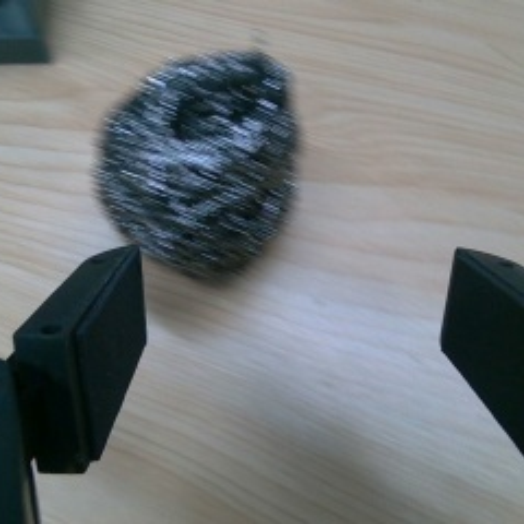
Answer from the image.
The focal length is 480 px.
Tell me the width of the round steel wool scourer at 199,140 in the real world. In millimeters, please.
55 millimeters
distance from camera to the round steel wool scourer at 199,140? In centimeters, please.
12.6 centimeters
